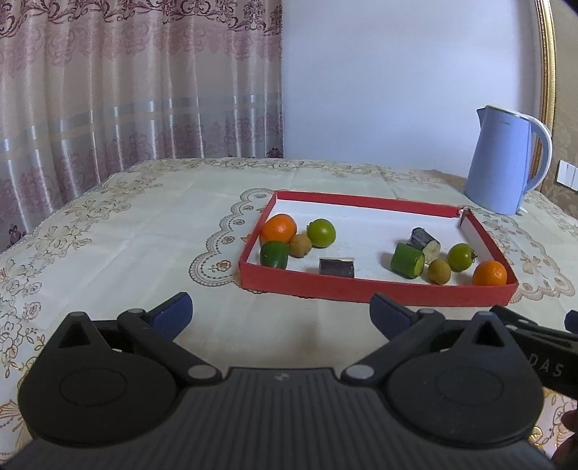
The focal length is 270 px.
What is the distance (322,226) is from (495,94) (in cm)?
108.1

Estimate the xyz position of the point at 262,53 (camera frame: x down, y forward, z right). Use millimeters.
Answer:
(-871, 1129, -99)

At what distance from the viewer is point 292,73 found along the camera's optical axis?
1.203 meters

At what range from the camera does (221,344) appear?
0.209 metres

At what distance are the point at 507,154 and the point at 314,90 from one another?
987mm

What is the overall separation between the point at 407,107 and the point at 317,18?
23.90 inches

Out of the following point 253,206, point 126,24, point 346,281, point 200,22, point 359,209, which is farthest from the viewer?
point 200,22

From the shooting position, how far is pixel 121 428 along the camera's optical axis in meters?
0.036

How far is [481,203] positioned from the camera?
1.580 ft

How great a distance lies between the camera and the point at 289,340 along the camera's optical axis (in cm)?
21.6

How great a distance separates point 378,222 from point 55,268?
0.484 metres

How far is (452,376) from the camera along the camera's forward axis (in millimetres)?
50

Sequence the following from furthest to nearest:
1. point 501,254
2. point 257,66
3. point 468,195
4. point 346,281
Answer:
point 257,66, point 468,195, point 501,254, point 346,281

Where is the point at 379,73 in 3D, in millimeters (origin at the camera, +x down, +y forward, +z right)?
(-687, 992, 429)

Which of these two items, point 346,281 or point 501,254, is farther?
point 501,254

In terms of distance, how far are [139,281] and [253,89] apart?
1168 mm

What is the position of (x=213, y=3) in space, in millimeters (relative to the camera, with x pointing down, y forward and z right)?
(-896, 759, -273)

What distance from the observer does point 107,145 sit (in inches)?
28.86

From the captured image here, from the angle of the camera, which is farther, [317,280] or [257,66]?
[257,66]

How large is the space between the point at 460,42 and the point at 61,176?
1.521 m

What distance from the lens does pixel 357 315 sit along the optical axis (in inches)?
9.43

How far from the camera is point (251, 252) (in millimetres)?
299

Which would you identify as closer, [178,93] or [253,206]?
[253,206]
